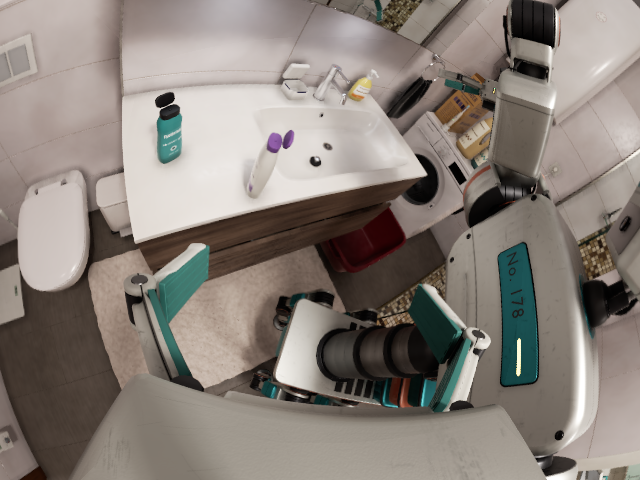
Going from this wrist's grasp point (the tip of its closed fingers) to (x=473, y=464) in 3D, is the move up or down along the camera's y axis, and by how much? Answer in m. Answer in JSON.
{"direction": "down", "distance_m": 0.018}

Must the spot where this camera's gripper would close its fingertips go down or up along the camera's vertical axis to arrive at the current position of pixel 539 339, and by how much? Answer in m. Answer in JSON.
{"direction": "down", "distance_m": 0.098}

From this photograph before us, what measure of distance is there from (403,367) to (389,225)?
1321mm

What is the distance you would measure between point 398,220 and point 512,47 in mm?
1618

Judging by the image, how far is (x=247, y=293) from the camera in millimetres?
1329

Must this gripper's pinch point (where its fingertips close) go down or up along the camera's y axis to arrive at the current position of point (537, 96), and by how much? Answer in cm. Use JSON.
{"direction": "up", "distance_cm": 24.1}

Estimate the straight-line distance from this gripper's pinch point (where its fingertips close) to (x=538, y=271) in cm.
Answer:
32.7

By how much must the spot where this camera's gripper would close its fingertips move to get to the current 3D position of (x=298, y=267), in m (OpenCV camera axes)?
(-0.124, 0.135, 1.358)

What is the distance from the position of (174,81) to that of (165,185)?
394mm

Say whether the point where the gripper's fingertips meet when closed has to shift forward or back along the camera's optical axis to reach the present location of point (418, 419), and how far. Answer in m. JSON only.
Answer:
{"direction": "back", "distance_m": 0.124}

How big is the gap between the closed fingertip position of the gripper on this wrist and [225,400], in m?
0.128

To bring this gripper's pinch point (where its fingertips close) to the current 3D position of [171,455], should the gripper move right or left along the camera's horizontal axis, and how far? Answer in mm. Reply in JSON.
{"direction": "left", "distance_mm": 21}

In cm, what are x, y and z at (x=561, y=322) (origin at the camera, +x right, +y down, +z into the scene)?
(29.6, 10.1, 20.8)

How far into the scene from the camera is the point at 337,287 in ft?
5.254

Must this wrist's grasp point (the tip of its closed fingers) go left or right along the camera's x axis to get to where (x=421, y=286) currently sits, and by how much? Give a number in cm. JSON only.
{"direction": "right", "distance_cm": 7.4}

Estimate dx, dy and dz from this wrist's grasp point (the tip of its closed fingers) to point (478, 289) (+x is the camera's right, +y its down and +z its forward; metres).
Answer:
(0.267, 0.054, 0.199)

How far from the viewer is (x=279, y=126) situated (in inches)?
33.88

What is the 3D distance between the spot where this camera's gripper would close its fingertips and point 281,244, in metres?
0.839

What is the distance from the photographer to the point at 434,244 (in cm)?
222.9

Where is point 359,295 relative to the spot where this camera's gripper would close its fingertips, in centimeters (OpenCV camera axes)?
(26.1, 33.4, 147.9)
